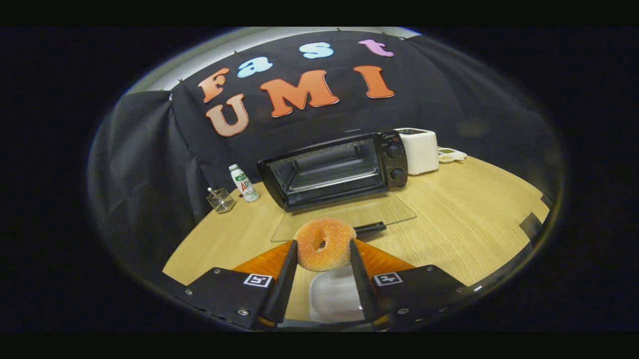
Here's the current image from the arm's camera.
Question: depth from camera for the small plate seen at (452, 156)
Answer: Maybe 46.3 cm.

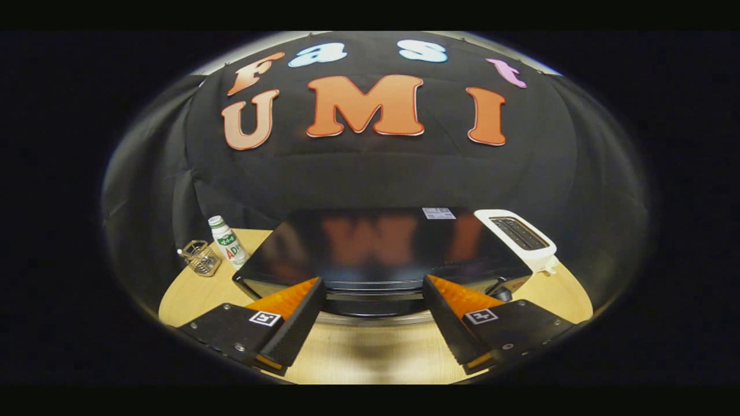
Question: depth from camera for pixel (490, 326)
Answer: Maybe 6.2 cm.

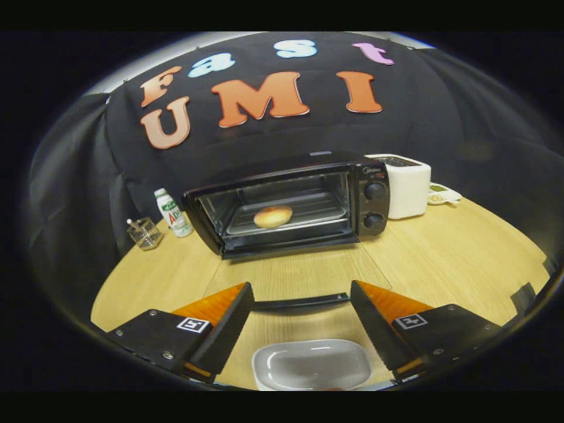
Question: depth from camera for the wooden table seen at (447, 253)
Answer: Maybe 24.9 cm.

